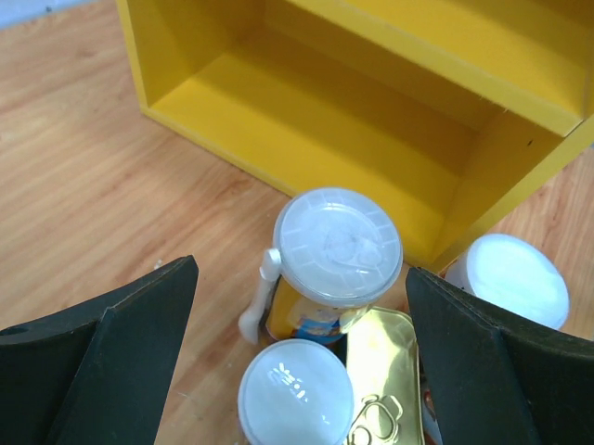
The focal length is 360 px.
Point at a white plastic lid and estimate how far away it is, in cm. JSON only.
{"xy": [295, 400], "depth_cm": 19.7}
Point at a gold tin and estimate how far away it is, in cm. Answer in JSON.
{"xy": [382, 351], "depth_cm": 25.0}
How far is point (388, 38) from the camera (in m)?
0.209
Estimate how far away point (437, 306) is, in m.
0.117
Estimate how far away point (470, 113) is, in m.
0.447
